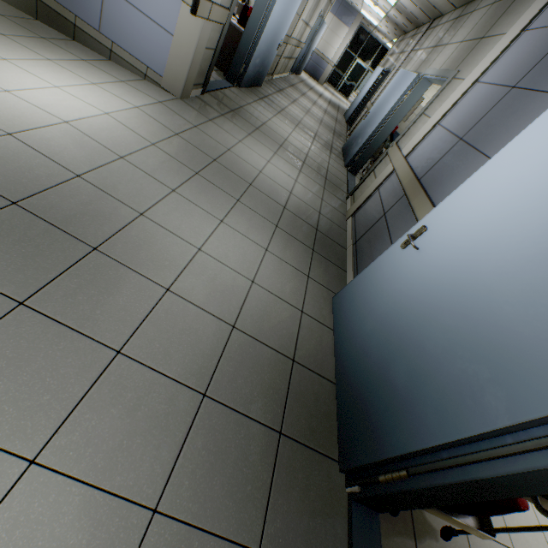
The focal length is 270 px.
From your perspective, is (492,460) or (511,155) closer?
(492,460)

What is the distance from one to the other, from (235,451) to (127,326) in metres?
0.88

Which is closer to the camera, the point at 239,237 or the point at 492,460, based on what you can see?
the point at 492,460

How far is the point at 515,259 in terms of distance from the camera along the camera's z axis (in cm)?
129

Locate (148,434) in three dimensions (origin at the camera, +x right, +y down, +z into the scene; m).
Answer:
(-0.58, 0.74, 1.26)

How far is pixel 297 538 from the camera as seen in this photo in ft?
4.30

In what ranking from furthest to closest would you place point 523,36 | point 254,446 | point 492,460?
1. point 523,36
2. point 254,446
3. point 492,460

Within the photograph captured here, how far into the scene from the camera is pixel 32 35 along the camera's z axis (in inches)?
127

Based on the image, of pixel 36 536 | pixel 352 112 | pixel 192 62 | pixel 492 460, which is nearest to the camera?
pixel 36 536

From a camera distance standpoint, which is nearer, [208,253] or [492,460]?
[492,460]

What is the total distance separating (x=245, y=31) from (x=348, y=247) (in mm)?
4669

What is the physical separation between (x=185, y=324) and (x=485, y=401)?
1.55 metres

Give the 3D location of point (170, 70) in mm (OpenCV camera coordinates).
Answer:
(-1374, -2708, 3648)

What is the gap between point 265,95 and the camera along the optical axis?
674 cm

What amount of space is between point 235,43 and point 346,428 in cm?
676

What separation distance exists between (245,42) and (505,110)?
487 cm

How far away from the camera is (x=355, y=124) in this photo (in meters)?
8.73

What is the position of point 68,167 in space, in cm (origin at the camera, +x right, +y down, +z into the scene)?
(-151, -78, 200)

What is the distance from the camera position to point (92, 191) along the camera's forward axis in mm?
1986

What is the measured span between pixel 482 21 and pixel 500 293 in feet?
15.9

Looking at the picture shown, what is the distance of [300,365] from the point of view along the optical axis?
1982 mm

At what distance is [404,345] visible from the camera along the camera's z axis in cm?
162

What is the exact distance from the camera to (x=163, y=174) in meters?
2.55
